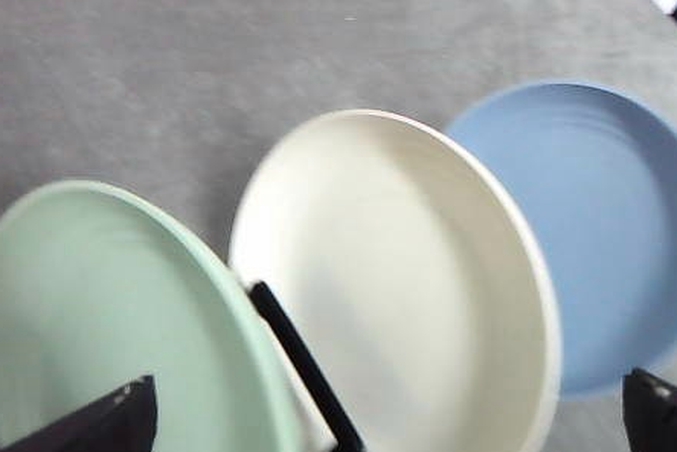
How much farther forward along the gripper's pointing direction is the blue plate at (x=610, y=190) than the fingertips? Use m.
About 0.309 meters.
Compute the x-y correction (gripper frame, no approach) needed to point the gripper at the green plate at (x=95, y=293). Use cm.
Left 12.2 centimeters, down 4.2 centimeters.
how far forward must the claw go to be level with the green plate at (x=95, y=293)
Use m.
About 0.146 meters.
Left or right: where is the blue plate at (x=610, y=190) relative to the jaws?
Right.
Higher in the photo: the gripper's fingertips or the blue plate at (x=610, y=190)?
The blue plate at (x=610, y=190).
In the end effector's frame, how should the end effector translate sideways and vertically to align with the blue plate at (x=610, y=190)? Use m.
Right 0.137 meters, down 0.042 meters.
